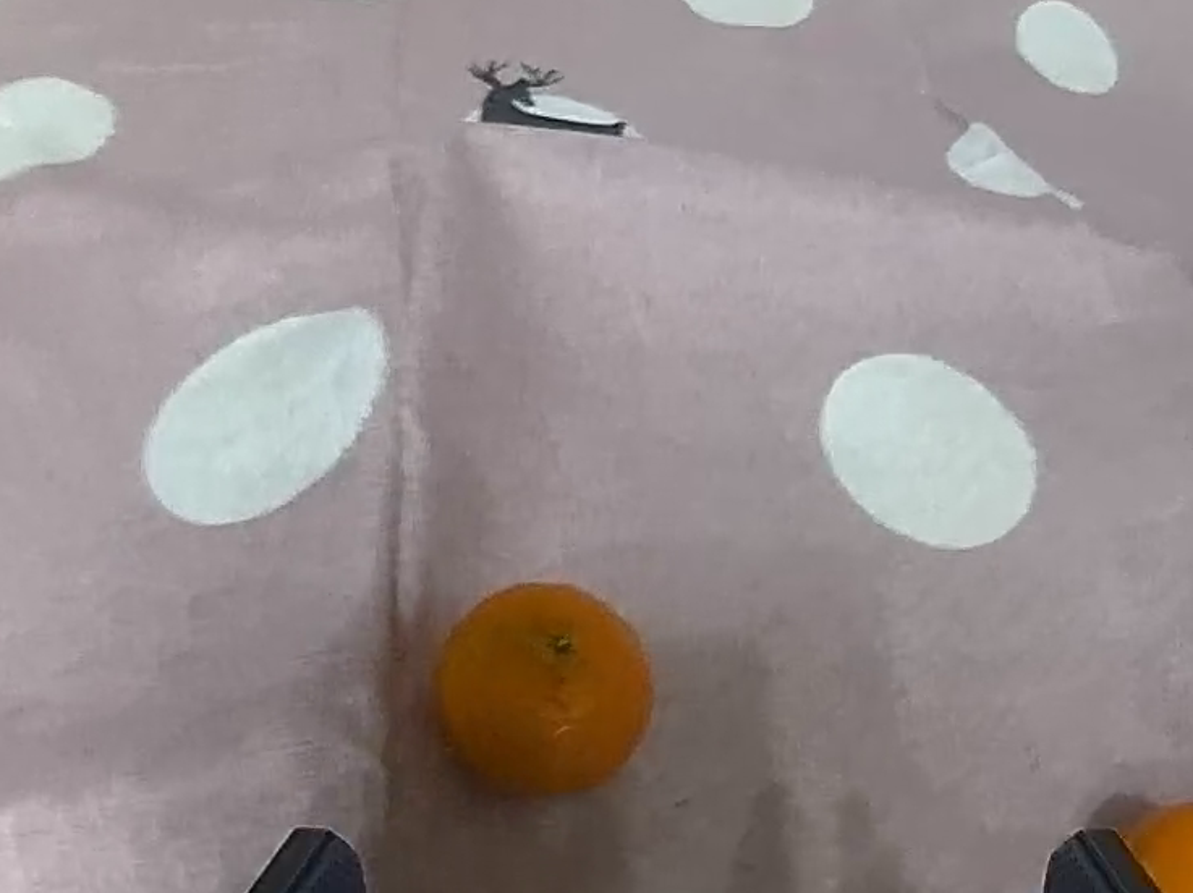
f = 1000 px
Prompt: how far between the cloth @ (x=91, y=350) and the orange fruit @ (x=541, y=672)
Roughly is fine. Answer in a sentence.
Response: The direct distance between the cloth @ (x=91, y=350) and the orange fruit @ (x=541, y=672) works out to 17 cm.

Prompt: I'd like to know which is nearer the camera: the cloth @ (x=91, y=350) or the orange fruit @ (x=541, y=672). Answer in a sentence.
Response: In the depth comparison of the cloth @ (x=91, y=350) and the orange fruit @ (x=541, y=672), the closer one is the orange fruit.

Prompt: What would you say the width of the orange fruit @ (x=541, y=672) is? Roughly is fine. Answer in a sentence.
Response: Width-wise, the orange fruit @ (x=541, y=672) comes in at 4 cm.

